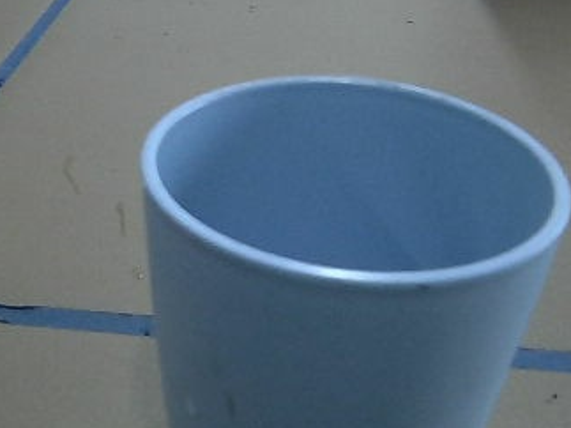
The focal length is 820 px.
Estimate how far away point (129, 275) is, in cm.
29.9
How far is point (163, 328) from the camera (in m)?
0.155
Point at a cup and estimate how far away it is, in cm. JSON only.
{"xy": [352, 234], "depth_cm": 19.6}
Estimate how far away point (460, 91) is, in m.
0.440
